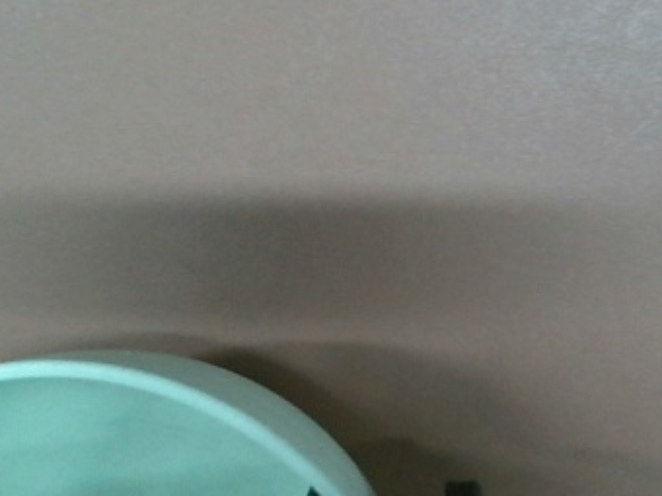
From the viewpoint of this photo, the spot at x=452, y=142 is 17.8 cm away.
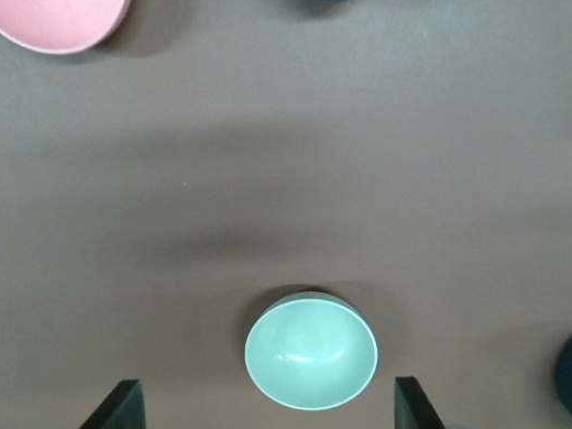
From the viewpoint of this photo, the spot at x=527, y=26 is 37.0 cm away.
